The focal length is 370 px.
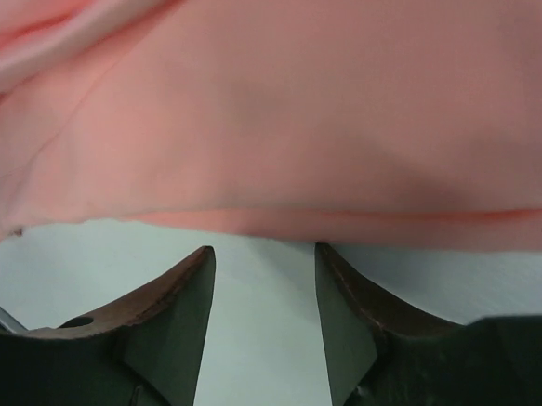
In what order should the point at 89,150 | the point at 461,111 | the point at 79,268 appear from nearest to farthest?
the point at 461,111
the point at 89,150
the point at 79,268

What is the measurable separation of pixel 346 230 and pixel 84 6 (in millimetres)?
136

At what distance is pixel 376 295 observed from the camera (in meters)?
0.090

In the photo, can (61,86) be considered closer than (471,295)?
No

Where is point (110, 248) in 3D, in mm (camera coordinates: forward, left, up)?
(223, 97, -28)

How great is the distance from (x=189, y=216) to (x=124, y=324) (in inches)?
4.32

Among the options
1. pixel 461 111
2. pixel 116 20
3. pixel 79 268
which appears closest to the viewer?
pixel 461 111

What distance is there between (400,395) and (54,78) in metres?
0.204

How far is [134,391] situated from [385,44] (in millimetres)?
110

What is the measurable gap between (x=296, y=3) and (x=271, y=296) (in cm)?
12.3

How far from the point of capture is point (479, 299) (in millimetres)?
124

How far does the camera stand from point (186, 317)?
102 millimetres

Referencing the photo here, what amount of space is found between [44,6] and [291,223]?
13.8 cm

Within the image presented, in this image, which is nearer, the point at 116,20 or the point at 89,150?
the point at 116,20

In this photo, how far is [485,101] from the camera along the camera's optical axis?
10.4 cm

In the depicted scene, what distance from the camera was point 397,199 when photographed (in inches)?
4.94

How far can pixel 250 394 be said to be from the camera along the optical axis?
224mm

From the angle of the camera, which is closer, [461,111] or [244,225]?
[461,111]

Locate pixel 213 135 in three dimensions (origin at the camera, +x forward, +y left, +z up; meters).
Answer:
(0.152, 0.024, 0.028)

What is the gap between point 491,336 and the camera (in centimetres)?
3.3

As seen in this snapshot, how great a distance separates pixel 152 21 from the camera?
0.475 ft

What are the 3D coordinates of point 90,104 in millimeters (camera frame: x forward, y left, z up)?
(180, 88, 48)

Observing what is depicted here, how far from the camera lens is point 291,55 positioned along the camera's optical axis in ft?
0.406
